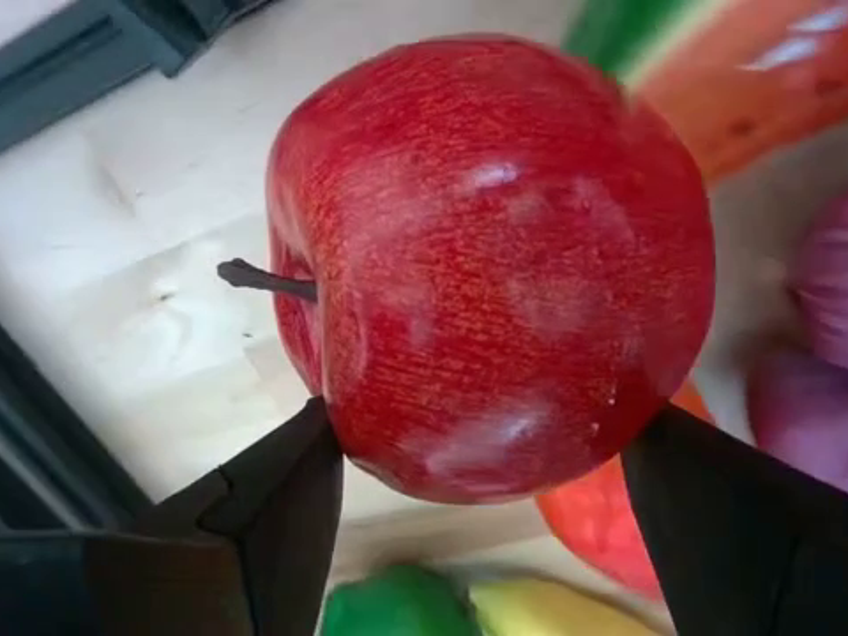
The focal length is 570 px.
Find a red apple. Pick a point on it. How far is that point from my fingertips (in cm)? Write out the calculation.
Where the fingertips would meet: at (476, 424), depth ≈ 11.0 cm
Red apple: at (492, 265), depth ≈ 7.5 cm
Ahead = object depth - fingertip depth = 7.5 - 11.0 = -3.5 cm
Right of the fingertips ≈ -0.1 cm
Down from the fingertips ≈ -2.7 cm
Straight-line distance = sqrt(ahead^2 + right^2 + down^2) = sqrt((-3.5)^2 + (-0.1)^2 + (-2.7)^2) = 4.4 cm
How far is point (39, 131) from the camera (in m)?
0.186
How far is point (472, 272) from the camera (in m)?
0.075
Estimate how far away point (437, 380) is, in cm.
7.8
